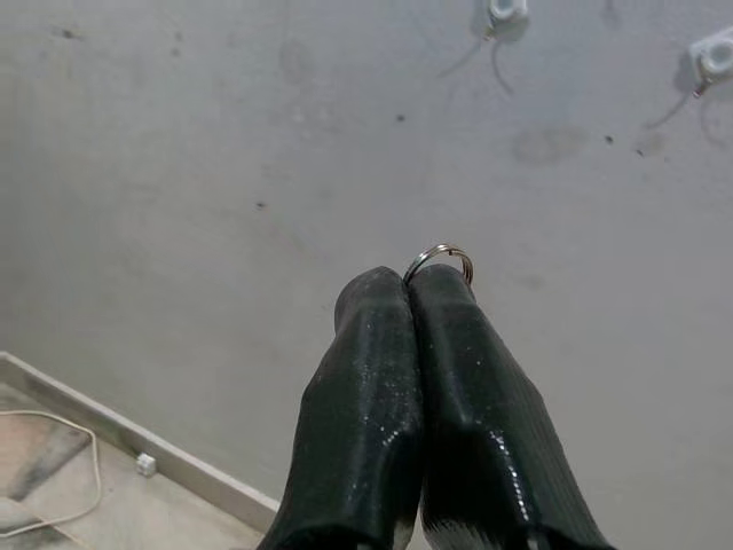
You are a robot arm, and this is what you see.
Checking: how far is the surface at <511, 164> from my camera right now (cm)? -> 59.0 centimetres
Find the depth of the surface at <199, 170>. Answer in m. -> 0.813 metres
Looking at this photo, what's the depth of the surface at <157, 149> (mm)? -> 835 millimetres
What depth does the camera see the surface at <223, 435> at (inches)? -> 36.1 inches
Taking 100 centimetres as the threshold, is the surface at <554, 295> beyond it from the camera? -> no
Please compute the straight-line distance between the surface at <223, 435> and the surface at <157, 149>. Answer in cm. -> 55.7 centimetres
